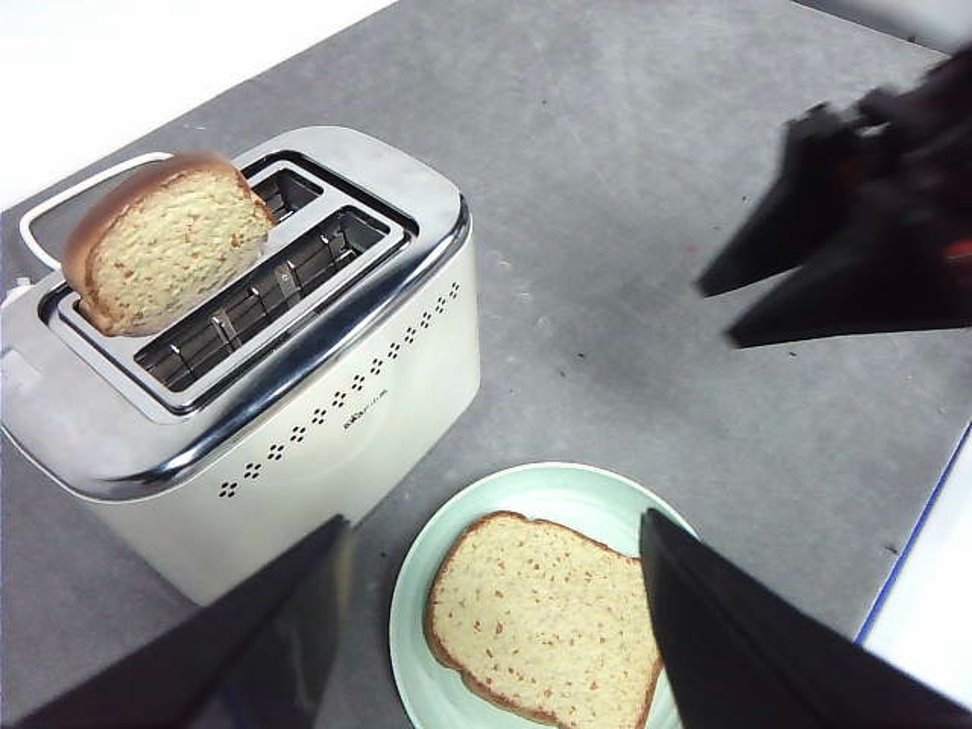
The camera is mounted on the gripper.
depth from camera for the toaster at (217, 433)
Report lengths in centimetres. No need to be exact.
30

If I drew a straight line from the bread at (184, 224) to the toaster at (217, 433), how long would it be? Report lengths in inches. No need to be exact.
5

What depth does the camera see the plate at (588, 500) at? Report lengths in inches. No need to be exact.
19

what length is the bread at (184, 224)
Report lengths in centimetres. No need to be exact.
10

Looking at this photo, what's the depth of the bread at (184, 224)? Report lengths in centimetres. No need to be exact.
35

